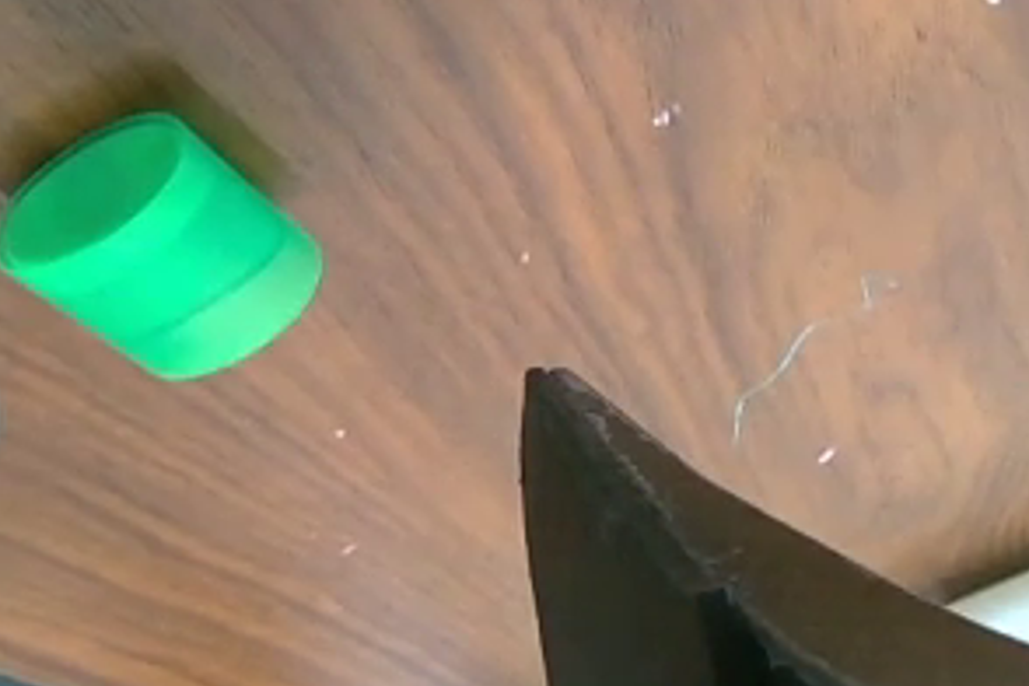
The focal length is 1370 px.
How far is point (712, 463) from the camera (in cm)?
28.2
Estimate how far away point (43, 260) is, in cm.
14.5
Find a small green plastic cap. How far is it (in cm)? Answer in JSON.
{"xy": [159, 243], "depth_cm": 14.6}
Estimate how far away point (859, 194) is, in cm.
21.1
